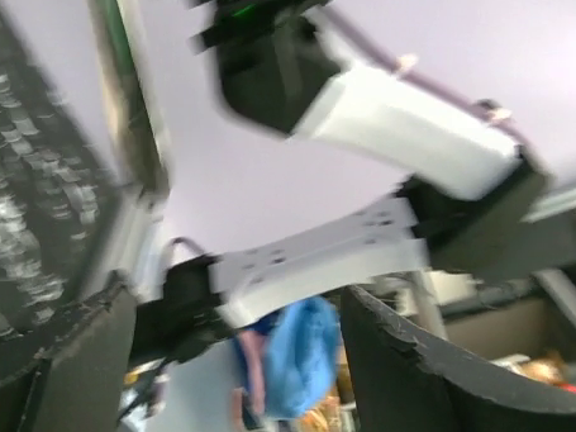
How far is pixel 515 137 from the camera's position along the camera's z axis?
0.396m

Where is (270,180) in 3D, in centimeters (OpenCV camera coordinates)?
(-3.0, -5.7, 79.9)

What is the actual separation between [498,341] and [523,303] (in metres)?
0.343

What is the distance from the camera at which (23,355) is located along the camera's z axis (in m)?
0.084

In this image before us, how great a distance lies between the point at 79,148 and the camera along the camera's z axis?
61.9cm

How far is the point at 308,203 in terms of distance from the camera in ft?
2.732

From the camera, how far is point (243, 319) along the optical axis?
475 millimetres

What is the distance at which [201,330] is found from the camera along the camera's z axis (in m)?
0.472

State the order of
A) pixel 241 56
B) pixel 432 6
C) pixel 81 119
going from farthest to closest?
1. pixel 81 119
2. pixel 432 6
3. pixel 241 56

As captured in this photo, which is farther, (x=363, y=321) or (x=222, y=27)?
(x=222, y=27)

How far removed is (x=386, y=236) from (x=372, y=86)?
16.4 centimetres

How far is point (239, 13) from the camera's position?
0.270 m

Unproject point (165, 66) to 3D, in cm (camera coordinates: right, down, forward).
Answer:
(-17.1, -20.7, 67.9)

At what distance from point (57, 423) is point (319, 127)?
0.864 ft

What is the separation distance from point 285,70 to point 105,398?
0.208 meters

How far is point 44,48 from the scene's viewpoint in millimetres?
621

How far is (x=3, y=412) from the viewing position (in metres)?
0.066

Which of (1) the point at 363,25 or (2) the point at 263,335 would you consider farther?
(2) the point at 263,335

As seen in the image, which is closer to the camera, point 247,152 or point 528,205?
point 528,205

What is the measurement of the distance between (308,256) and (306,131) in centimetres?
16.7

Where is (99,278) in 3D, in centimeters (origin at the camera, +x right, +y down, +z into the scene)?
(-21.8, 7.2, 55.2)

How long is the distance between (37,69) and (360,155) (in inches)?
18.74

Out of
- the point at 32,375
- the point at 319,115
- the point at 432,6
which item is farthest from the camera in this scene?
the point at 432,6
